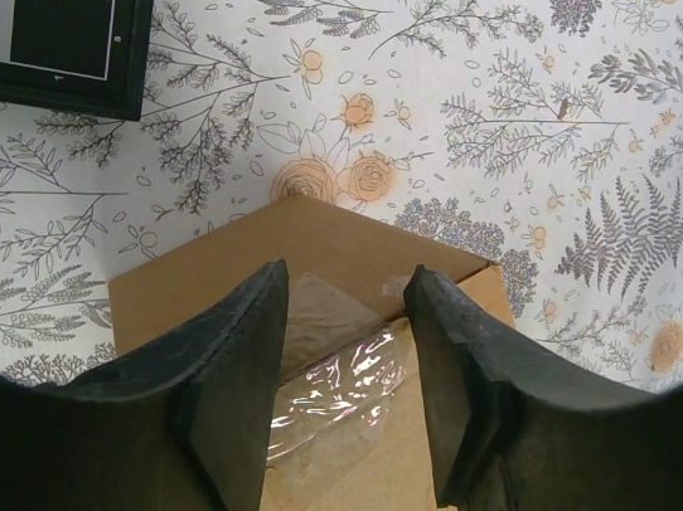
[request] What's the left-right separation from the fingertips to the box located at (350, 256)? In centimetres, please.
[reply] 0.1 centimeters left
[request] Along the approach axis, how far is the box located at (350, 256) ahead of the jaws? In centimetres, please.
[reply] ~4.2 centimeters
